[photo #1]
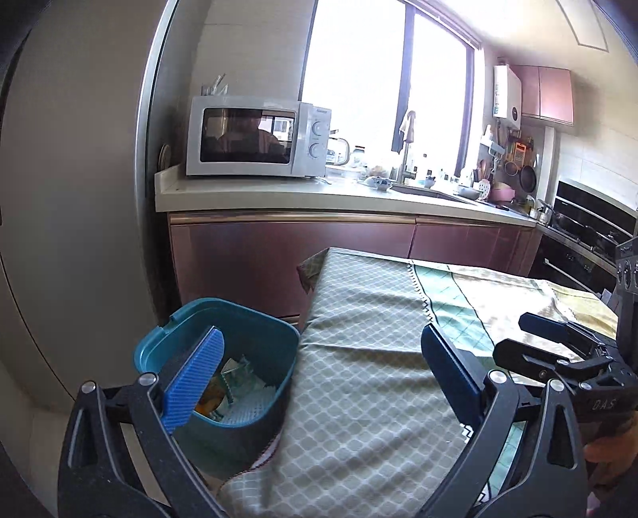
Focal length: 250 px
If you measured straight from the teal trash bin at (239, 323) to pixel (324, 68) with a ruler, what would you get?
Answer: 1317 millimeters
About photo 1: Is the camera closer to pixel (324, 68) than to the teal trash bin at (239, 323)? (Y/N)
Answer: N
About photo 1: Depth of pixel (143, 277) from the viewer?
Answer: 411 millimeters
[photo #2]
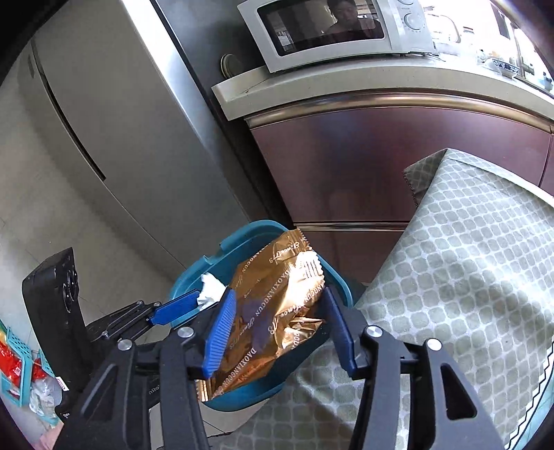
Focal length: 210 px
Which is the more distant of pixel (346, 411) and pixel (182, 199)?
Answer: pixel (182, 199)
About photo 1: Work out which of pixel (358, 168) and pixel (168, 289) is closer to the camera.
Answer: pixel (168, 289)
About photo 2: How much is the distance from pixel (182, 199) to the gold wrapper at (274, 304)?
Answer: 483 millimeters
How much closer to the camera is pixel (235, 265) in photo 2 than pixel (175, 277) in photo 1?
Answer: 222 millimeters
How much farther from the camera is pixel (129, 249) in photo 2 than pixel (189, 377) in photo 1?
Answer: 897 millimeters
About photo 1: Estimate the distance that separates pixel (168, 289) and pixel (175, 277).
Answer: 71 millimeters
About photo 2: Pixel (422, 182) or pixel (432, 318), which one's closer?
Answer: pixel (432, 318)
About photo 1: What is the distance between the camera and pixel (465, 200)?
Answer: 1273 millimeters
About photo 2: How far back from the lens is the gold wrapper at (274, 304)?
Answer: 115 millimeters
